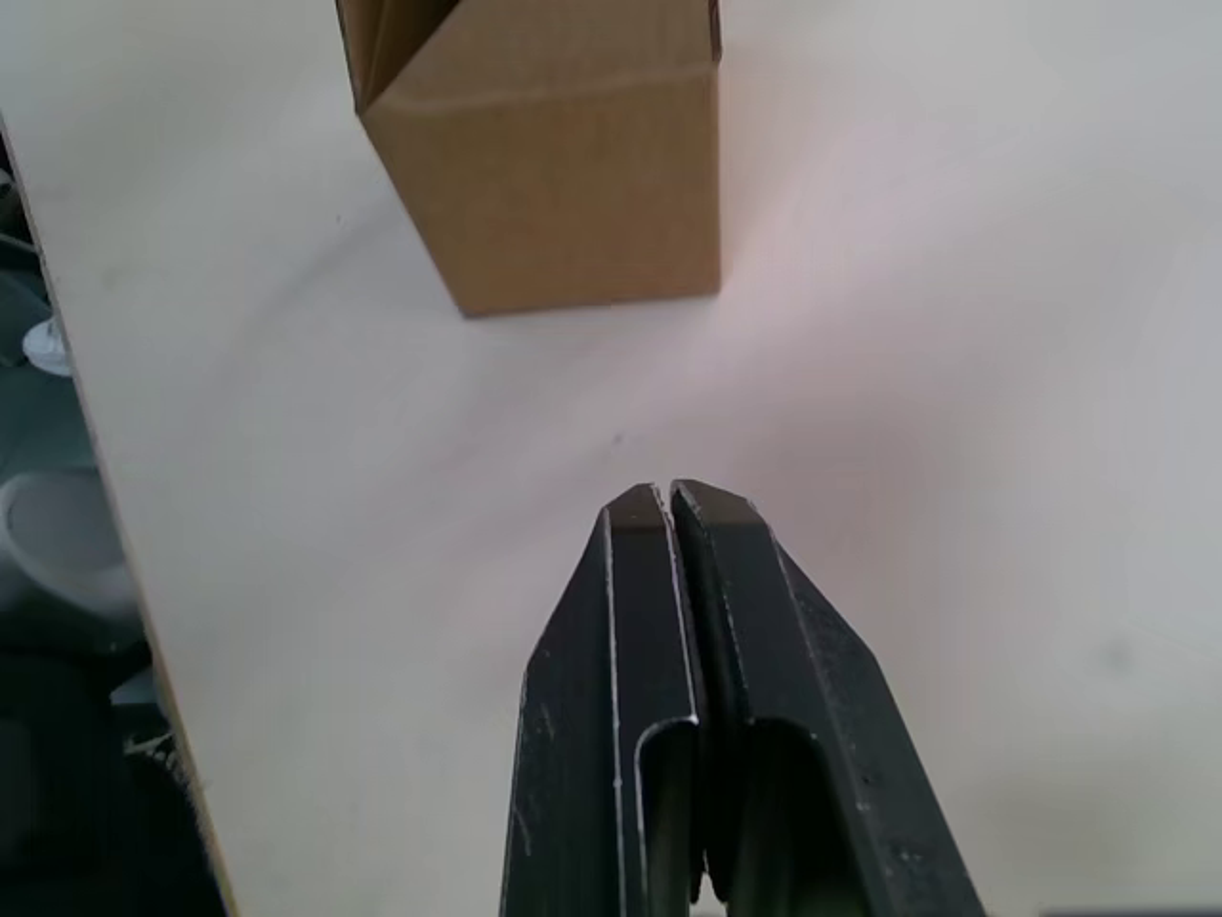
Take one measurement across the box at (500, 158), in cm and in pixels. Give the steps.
Actual size ~ 6.5 cm
Edge pixels: (380, 158), (716, 158)
Size in pixels = 716 - 380 = 336 px
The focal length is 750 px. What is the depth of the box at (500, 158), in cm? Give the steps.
Distance from the camera = focal length * actual size / size in pixels = 750 * 6.5 / 336 = 14.5 cm
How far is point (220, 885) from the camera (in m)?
0.14
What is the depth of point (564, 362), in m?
0.17
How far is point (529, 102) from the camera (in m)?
0.13
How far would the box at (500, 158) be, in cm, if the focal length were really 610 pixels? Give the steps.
Distance from the camera = focal length * actual size / size in pixels = 610 * 6.5 / 336 = 11.8 cm
